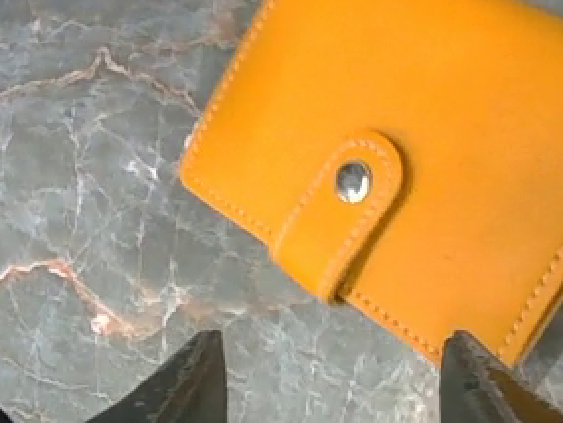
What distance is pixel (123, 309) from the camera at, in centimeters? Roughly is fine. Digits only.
25

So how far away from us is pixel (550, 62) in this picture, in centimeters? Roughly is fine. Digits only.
18

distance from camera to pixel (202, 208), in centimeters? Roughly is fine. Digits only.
24

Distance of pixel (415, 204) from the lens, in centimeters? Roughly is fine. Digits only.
19

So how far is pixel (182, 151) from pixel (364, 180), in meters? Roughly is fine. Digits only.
0.07

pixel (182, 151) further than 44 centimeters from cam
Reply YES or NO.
NO

